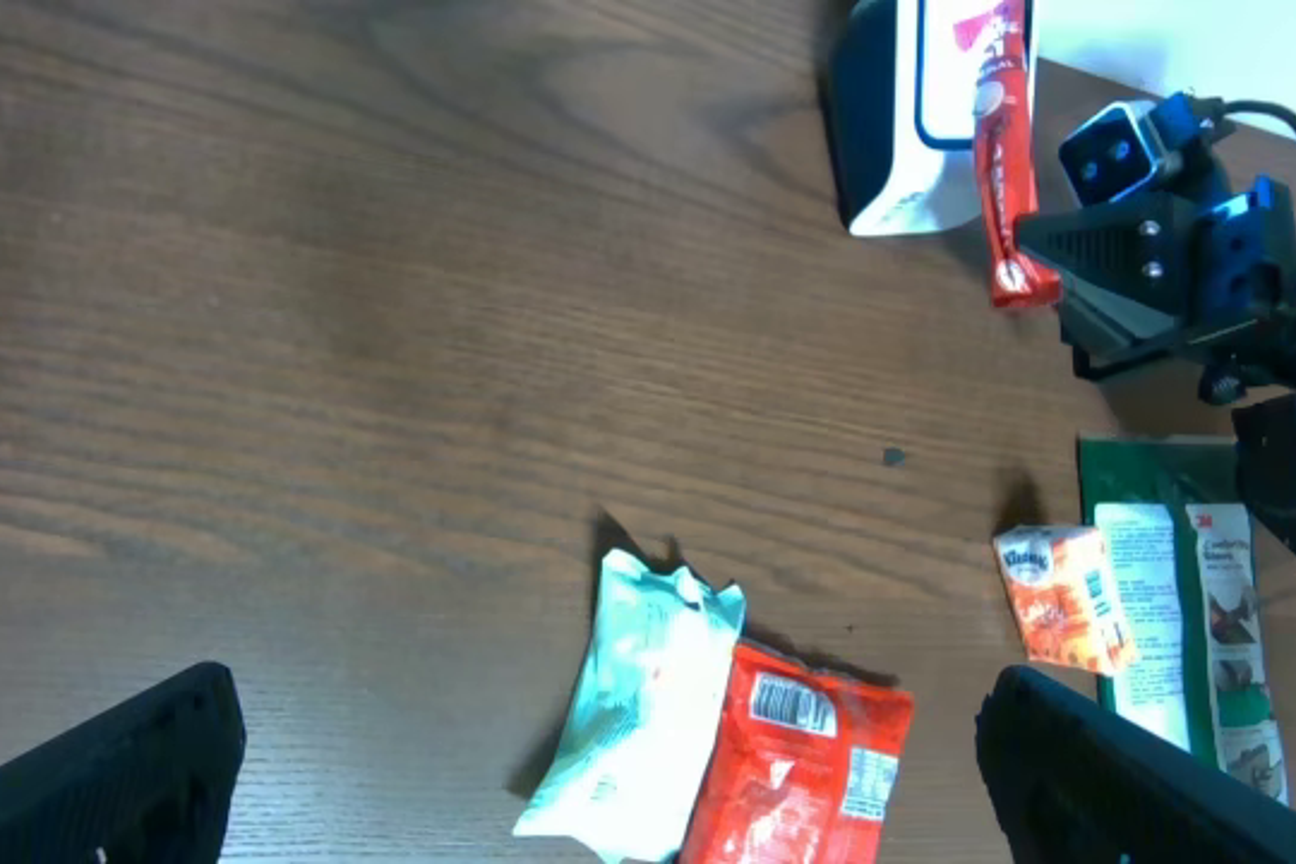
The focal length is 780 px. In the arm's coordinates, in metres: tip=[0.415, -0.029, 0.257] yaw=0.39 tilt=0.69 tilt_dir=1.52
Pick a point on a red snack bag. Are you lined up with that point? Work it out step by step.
Red snack bag: at (814, 723)
Going straight down, the gripper lands at: (401, 598)
Error right in the picture ≈ 0.188 m
Error up in the picture ≈ -0.059 m
Picture right, in the arm's axes = (cos(yaw), sin(yaw)) = (cos(0.39), sin(0.39)) = (0.925, 0.380)
Picture up, in the arm's axes = (-sin(yaw), cos(yaw)) = (-0.380, 0.925)
Move = error right × picture right + error up × picture up = 0.188 × (0.925, 0.380) + (-0.059) × (-0.380, 0.925) = (0.196, 0.017) m
New position = tip + move = (0.415, -0.029) + (0.196, 0.017) = (0.611, -0.012) m
Length of the move = √(0.196² + 0.017²) = 0.197 m
Lined up (within 0.02 m)? 0.197 ≥ 0.02, so no
